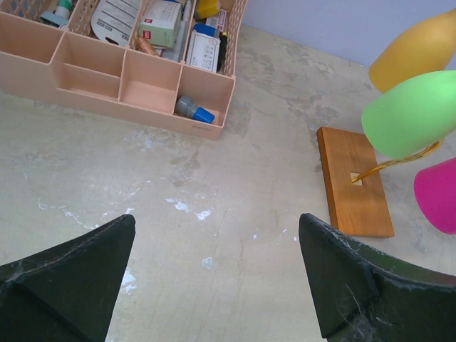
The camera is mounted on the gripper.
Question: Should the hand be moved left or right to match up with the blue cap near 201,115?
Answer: left

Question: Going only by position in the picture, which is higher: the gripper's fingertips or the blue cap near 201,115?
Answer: the blue cap near 201,115

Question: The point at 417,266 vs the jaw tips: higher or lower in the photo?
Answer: lower

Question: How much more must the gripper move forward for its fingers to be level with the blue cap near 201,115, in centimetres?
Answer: about 29.8 centimetres

